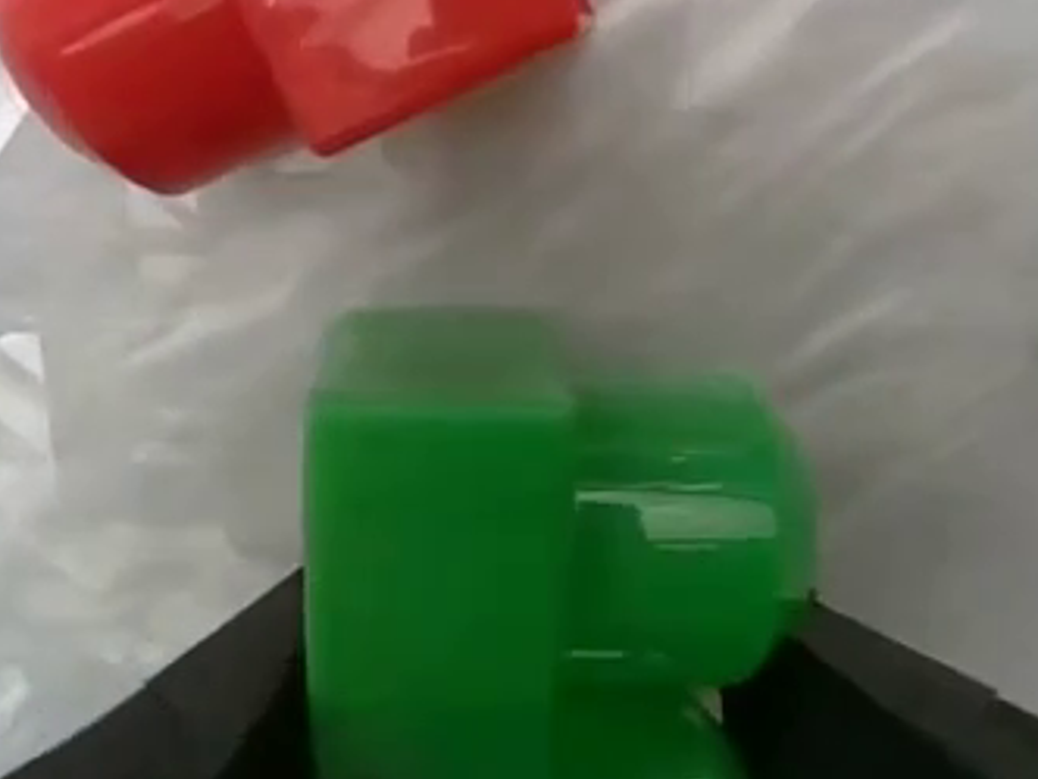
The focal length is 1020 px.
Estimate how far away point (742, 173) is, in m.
0.097
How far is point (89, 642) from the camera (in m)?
0.117
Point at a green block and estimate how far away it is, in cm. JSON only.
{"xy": [561, 520], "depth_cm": 7.3}
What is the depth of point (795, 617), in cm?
8.4
